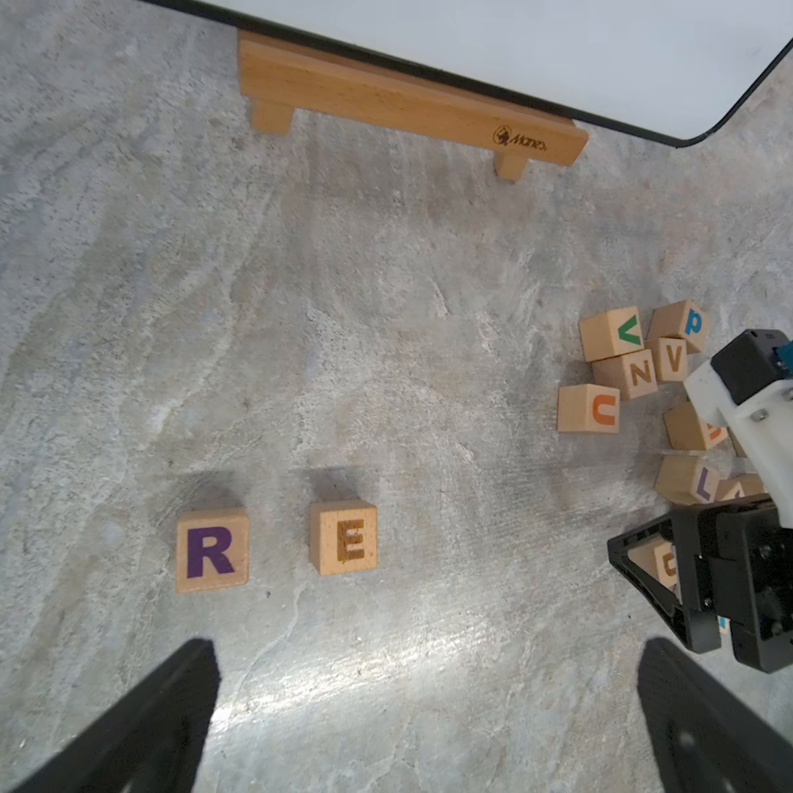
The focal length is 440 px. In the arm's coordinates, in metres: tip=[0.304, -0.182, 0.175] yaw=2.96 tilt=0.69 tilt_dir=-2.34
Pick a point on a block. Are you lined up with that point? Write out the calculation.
Block: pixel (213, 532)
Spot straight below the gripper: (316, 538)
Offset right in the image ≈ -0.046 m
Offset up in the image ≈ 0.008 m
Image right, in the arm's axes = (cos(yaw), sin(yaw)) = (cos(2.96), sin(2.96)) = (-0.984, 0.181)
Image up, in the arm's axes = (-sin(yaw), cos(yaw)) = (-0.181, -0.984)
Move = offset right × image right + offset up × image up = -0.046 × (-0.984, 0.181) + 0.008 × (-0.181, -0.984) = (0.044, -0.016) m
Goal = tip + move = (0.304, -0.182) + (0.044, -0.016) = (0.348, -0.198) m
Length of the move = √(0.044² + (-0.016)²) = 0.047 m
Lined up (within 0.02 m)? 0.047 ≥ 0.02, so no
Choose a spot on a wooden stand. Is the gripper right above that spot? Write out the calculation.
Wooden stand: pixel (292, 75)
Spot straight below the gripper: (316, 538)
Offset right in the image ≈ -0.019 m
Offset up in the image ≈ 0.198 m
Image right, in the arm's axes = (cos(yaw), sin(yaw)) = (cos(2.96), sin(2.96)) = (-0.984, 0.181)
Image up, in the arm's axes = (-sin(yaw), cos(yaw)) = (-0.181, -0.984)
Move = offset right × image right + offset up × image up = -0.019 × (-0.984, 0.181) + 0.198 × (-0.181, -0.984) = (-0.017, -0.198) m
Goal = tip + move = (0.304, -0.182) + (-0.017, -0.198) = (0.287, -0.380) m
Length of the move = √((-0.017)² + (-0.198)²) = 0.199 m
Lined up (within 0.02 m)? 0.199 ≥ 0.02, so no
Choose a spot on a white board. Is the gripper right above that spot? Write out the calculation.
White board: pixel (649, 67)
Spot straight below the gripper: (316, 538)
Offset right in the image ≈ 0.175 m
Offset up in the image ≈ 0.246 m
Image right, in the arm's axes = (cos(yaw), sin(yaw)) = (cos(2.96), sin(2.96)) = (-0.984, 0.181)
Image up, in the arm's axes = (-sin(yaw), cos(yaw)) = (-0.181, -0.984)
Move = offset right × image right + offset up × image up = 0.175 × (-0.984, 0.181) + 0.246 × (-0.181, -0.984) = (-0.217, -0.210) m
Goal = tip + move = (0.304, -0.182) + (-0.217, -0.210) = (0.087, -0.392) m
Length of the move = √((-0.217)² + (-0.210)²) = 0.302 m
Lined up (within 0.02 m)? 0.302 ≥ 0.02, so no
